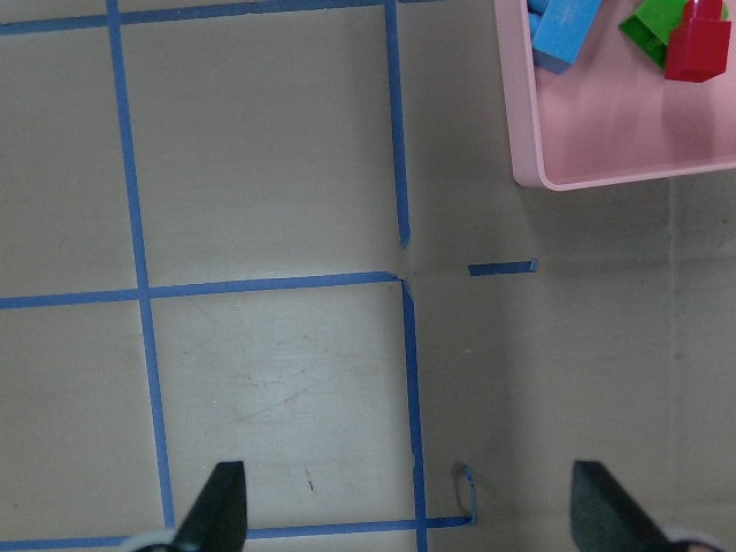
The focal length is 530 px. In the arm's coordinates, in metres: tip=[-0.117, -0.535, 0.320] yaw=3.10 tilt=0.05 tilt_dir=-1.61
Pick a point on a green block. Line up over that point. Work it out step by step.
Green block: at (650, 25)
Spot straight below the gripper: (388, 318)
Gap right in the image ≈ 0.212 m
Gap up in the image ≈ 0.235 m
Image right, in the arm's axes = (cos(yaw), sin(yaw)) = (cos(3.10), sin(3.10)) = (-0.999, 0.042)
Image up, in the arm's axes = (-sin(yaw), cos(yaw)) = (-0.042, -0.999)
Move = gap right × image right + gap up × image up = 0.212 × (-0.999, 0.042) + 0.235 × (-0.042, -0.999) = (-0.222, -0.226) m
New position = tip + move = (-0.117, -0.535) + (-0.222, -0.226) = (-0.339, -0.761) m
Distance to move = √((-0.222)² + (-0.226)²) = 0.317 m
Lined up before the move (within 0.02 m)? 0.317 ≥ 0.02, so no
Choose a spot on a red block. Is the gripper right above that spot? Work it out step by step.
Red block: at (698, 43)
Spot straight below the gripper: (388, 318)
Gap right in the image ≈ 0.234 m
Gap up in the image ≈ 0.212 m
Image right, in the arm's axes = (cos(yaw), sin(yaw)) = (cos(3.10), sin(3.10)) = (-0.999, 0.042)
Image up, in the arm's axes = (-sin(yaw), cos(yaw)) = (-0.042, -0.999)
Move = gap right × image right + gap up × image up = 0.234 × (-0.999, 0.042) + 0.212 × (-0.042, -0.999) = (-0.243, -0.202) m
New position = tip + move = (-0.117, -0.535) + (-0.243, -0.202) = (-0.360, -0.737) m
Distance to move = √((-0.243)² + (-0.202)²) = 0.316 m
Lined up (within 0.02 m)? 0.316 ≥ 0.02, so no
